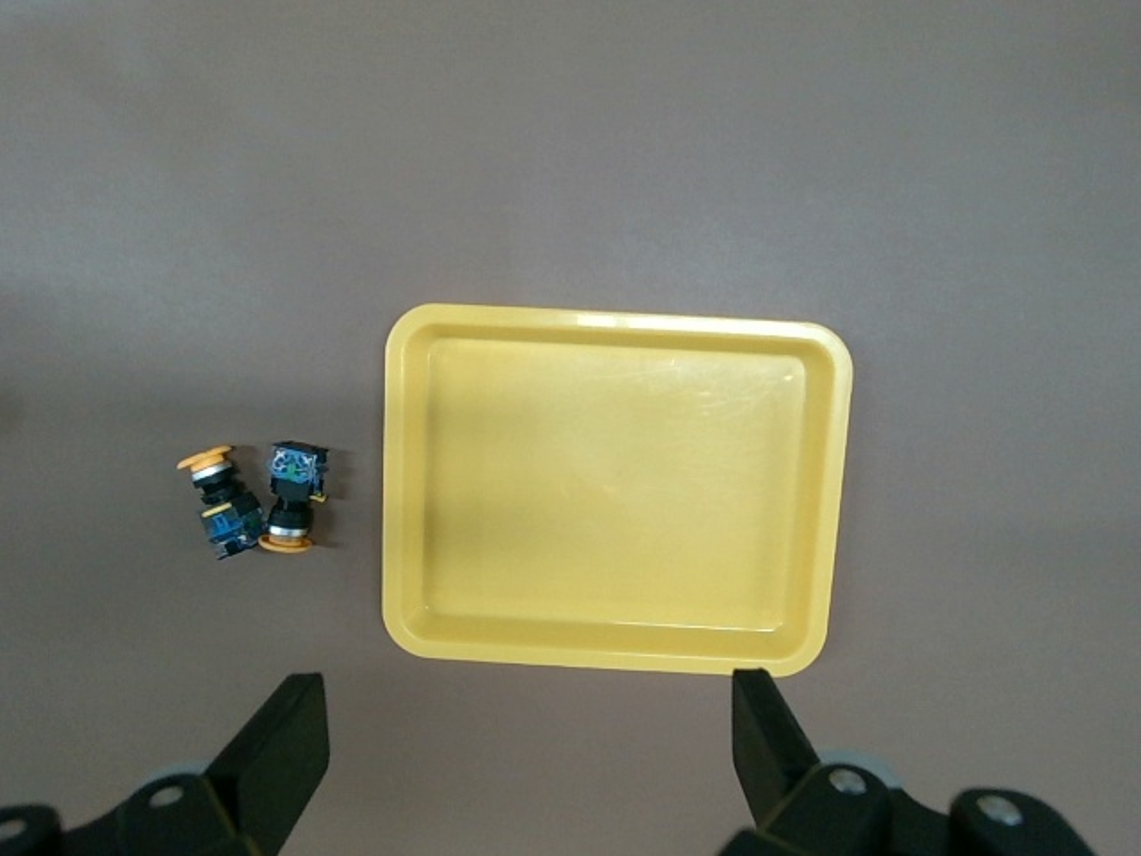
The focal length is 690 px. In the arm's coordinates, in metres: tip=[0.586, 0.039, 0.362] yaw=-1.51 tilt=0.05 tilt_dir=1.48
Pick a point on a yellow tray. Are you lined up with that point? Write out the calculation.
Yellow tray: at (612, 485)
Where the gripper would land: (578, 457)
Error right in the picture: about 0.026 m
Error up in the picture: about -0.023 m
Picture right, in the arm's axes = (cos(yaw), sin(yaw)) = (cos(-1.51), sin(-1.51)) = (0.061, -0.998)
Picture up, in the arm's axes = (-sin(yaw), cos(yaw)) = (0.998, 0.061)
Move = error right * picture right + error up * picture up = 0.026 * (0.061, -0.998) + (-0.023) * (0.998, 0.061) = (-0.021, -0.027) m
Target = tip + move = (0.586, 0.039) + (-0.021, -0.027) = (0.565, 0.012) m
Distance to move = sqrt((-0.021)^2 + (-0.027)^2) = 0.034 m
Lined up (within 0.02 m)? 0.034 >= 0.02, so no
